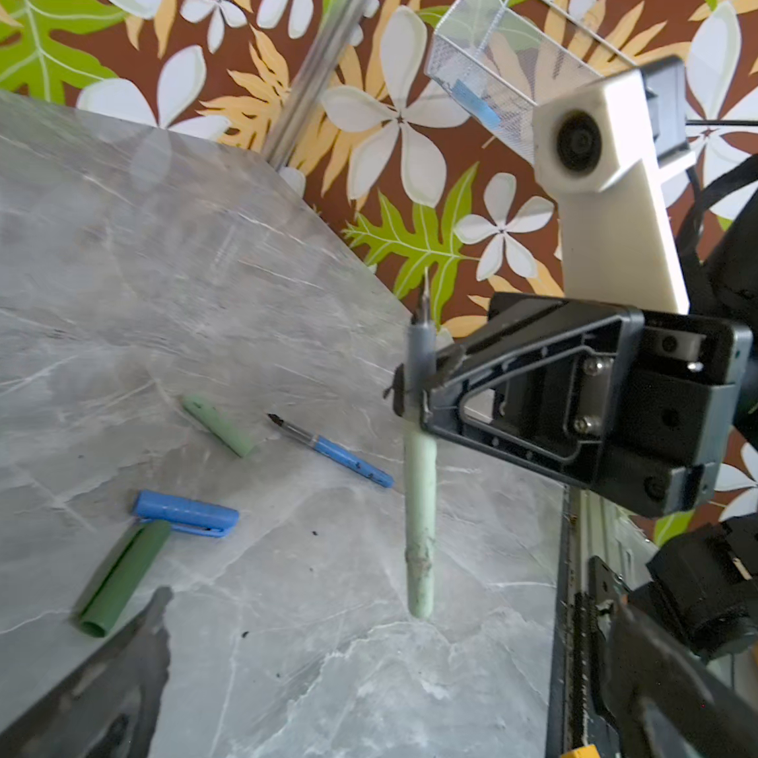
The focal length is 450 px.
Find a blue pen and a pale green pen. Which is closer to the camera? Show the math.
Blue pen: pixel (320, 444), depth ~ 37.2 cm
Pale green pen: pixel (421, 337), depth ~ 14.1 cm
Comparison: 14.1 < 37.2
Closer: pale green pen
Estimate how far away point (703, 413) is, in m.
0.150
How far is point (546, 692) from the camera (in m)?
0.362
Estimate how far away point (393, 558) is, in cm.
35.0
